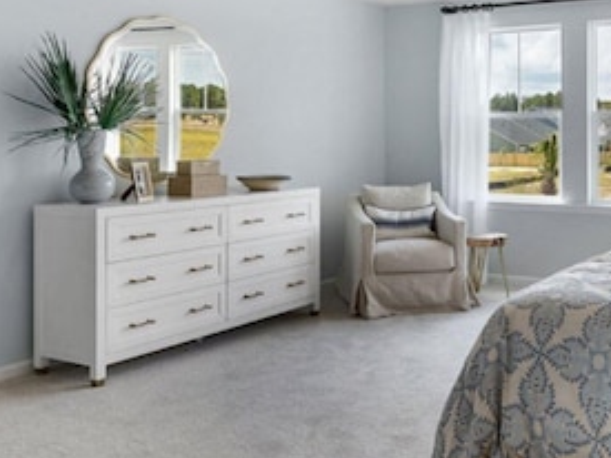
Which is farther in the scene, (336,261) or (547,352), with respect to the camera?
(336,261)

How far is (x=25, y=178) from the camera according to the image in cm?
460

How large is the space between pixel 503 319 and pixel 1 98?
9.73 feet

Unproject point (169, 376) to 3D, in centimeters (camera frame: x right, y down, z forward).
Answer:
(-67, 75, 441)

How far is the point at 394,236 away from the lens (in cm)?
601

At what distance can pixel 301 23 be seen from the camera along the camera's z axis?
249 inches

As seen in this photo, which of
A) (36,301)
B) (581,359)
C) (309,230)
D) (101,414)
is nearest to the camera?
(581,359)

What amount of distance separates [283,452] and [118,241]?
1615 mm

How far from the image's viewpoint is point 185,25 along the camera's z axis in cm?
537

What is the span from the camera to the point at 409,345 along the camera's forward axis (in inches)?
190

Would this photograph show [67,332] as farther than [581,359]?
Yes

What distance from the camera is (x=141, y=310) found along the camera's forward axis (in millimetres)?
4513

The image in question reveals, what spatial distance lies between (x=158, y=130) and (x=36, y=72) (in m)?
0.86

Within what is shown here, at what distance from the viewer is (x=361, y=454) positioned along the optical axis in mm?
3147

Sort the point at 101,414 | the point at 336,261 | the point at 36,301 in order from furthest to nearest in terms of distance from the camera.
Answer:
the point at 336,261
the point at 36,301
the point at 101,414

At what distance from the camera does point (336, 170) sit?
6772mm

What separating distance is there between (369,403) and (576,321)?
1536mm

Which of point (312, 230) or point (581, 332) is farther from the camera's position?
point (312, 230)

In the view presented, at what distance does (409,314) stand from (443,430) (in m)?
3.08

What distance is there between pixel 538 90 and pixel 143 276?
368 cm

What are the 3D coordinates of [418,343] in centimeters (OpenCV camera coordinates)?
(67, 67, 487)

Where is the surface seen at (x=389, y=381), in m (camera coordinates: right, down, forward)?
(0.42, 0.75, 4.11)

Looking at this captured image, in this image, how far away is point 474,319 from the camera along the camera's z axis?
17.9 feet
